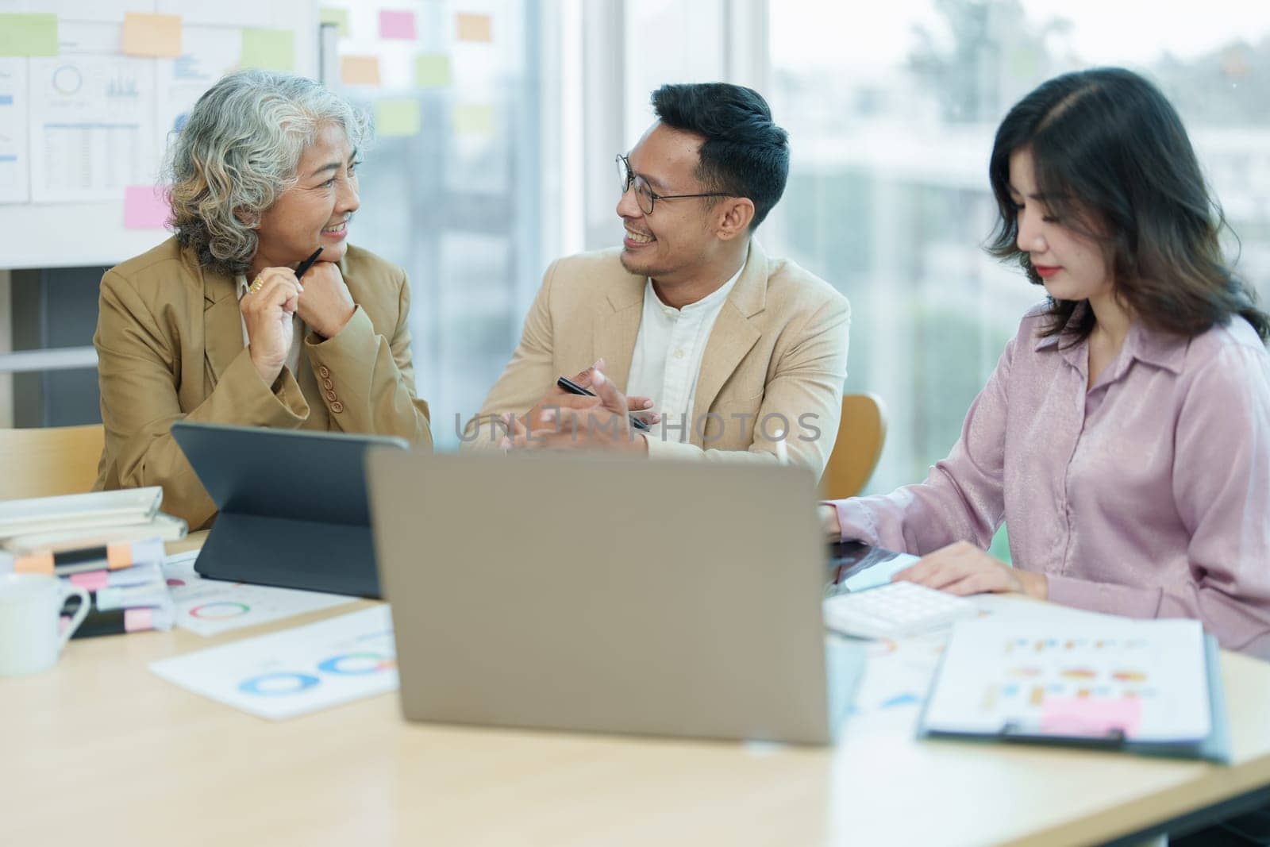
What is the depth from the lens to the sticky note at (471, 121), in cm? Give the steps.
Edge pixels: (452, 119), (495, 119)
Real size across the view ≈ 12.7 cm
Size in pixels = 495 - 452 = 43 px
Focal length ≈ 1260 px
Depth = focal length × real size / size in pixels = 1260 × 12.7 / 43 = 372.1 cm
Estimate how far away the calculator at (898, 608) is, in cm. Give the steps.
Edge pixels: (826, 627), (969, 601)
Real size across the view ≈ 14.9 cm
Size in pixels = √((969 - 826)² + (627 - 601)²) = 145 px
Depth = focal length × real size / size in pixels = 1260 × 14.9 / 145 = 129.5 cm
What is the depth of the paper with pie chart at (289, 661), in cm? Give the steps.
Edge pixels: (157, 675), (391, 616)
Real size across the view ≈ 22.9 cm
Size in pixels = √((391 - 157)² + (675 - 616)²) = 241 px
Depth = focal length × real size / size in pixels = 1260 × 22.9 / 241 = 119.7 cm
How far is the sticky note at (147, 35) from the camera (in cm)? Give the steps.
Edge pixels: (121, 35), (181, 35)
Real size across the view ≈ 13.6 cm
Size in pixels = 181 - 121 = 60 px
Depth = focal length × real size / size in pixels = 1260 × 13.6 / 60 = 285.6 cm
